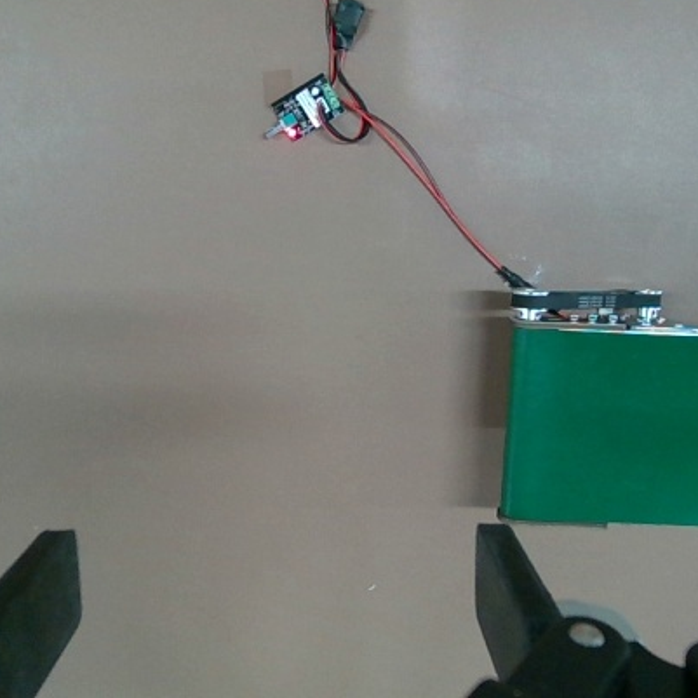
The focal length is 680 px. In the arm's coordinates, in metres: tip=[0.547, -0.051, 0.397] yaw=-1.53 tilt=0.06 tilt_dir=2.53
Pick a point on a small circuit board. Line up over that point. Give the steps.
Small circuit board: pixel (312, 105)
Where the gripper would land: (330, 296)
Offset right in the picture ≈ -0.011 m
Offset up in the picture ≈ 0.156 m
Picture right, in the arm's axes = (cos(yaw), sin(yaw)) = (cos(-1.53), sin(-1.53)) = (0.041, -0.999)
Picture up, in the arm's axes = (-sin(yaw), cos(yaw)) = (0.999, 0.041)
Move = offset right * picture right + offset up * picture up = -0.011 * (0.041, -0.999) + 0.156 * (0.999, 0.041) = (0.155, 0.017) m
Target = tip + move = (0.547, -0.051) + (0.155, 0.017) = (0.702, -0.034) m
Length of the move = sqrt(0.155^2 + 0.017^2) = 0.156 m
Lined up before moving (within 0.02 m)? 0.156 >= 0.02, so no
